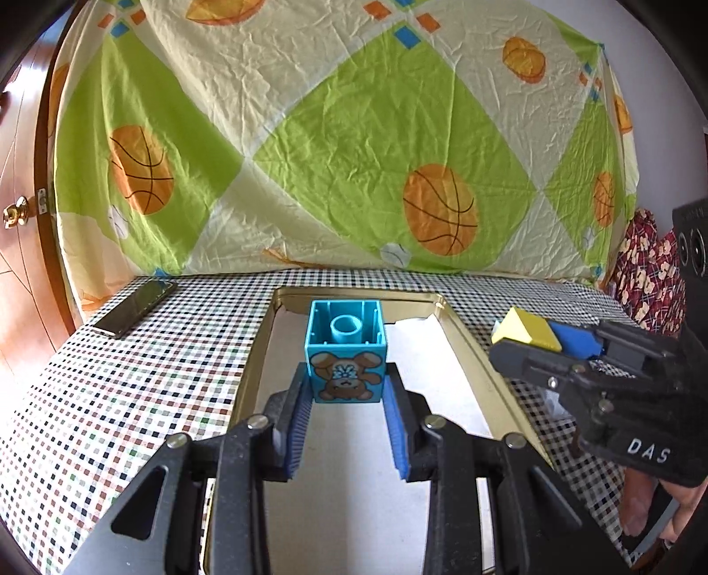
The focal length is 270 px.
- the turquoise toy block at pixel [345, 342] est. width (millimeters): 31
